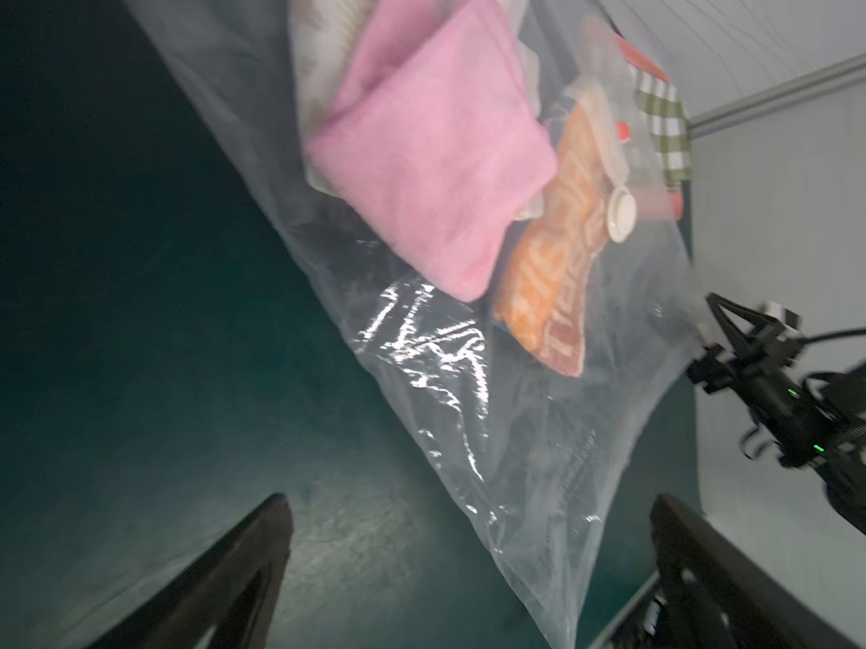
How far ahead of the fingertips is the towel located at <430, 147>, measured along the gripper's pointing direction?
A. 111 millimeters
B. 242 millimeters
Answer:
A. 111 millimeters
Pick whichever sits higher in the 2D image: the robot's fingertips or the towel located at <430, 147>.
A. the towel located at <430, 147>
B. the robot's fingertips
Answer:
A. the towel located at <430, 147>
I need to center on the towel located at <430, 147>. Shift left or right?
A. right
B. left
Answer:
B. left
